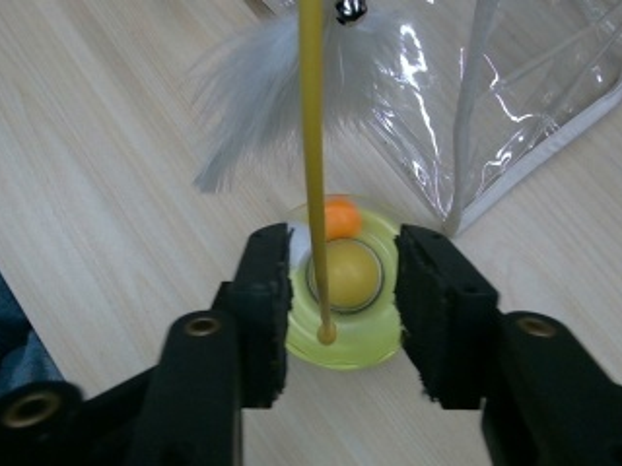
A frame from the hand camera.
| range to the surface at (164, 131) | 27.4 cm. |
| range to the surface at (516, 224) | 26.9 cm. |
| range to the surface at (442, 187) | 27.3 cm. |
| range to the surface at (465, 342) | 7.5 cm. |
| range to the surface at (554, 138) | 27.1 cm. |
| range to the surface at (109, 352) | 24.5 cm. |
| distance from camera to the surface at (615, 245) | 26.9 cm. |
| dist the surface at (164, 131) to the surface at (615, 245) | 29.9 cm. |
